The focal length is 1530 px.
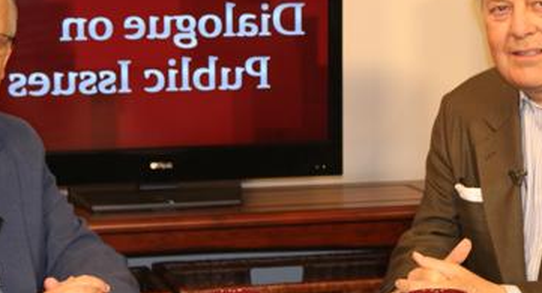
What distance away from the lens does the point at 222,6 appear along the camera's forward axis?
4256 millimetres

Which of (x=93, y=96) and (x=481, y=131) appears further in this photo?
(x=93, y=96)

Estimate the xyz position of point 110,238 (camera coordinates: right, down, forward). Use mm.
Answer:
(-421, 240, 3995)

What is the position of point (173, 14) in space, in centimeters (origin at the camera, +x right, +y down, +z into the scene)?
(-27, -37, 424)

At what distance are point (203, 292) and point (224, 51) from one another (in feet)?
2.25

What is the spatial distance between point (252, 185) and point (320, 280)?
41cm

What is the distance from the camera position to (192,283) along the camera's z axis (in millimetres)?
4238

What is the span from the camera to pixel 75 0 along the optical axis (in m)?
4.17

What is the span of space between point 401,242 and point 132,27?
134cm

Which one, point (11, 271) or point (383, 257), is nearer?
point (11, 271)

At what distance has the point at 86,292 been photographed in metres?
2.56

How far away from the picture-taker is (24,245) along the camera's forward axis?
287 cm

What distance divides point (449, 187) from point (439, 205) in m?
0.04

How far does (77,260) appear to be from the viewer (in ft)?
9.53

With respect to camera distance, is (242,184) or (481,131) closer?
(481,131)

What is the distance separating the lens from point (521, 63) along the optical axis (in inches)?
121

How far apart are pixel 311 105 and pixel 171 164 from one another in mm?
430

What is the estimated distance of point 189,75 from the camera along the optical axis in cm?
428

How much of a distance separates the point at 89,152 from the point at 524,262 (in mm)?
1571

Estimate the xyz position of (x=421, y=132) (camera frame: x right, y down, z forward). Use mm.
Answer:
(466, -42, 4758)

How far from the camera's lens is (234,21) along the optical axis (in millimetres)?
4276
